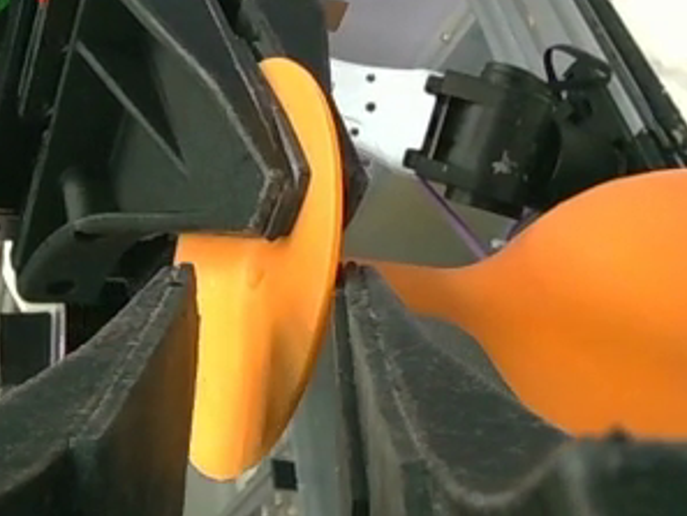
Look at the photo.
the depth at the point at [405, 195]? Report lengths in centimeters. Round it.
approximately 83cm

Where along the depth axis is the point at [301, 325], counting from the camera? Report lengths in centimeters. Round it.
approximately 15cm

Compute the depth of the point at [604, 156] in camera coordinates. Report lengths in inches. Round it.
approximately 23in

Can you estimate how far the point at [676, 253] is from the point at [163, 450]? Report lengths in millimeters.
approximately 127mm

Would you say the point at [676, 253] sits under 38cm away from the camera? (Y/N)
Y

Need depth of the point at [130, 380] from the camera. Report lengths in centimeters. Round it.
approximately 9cm

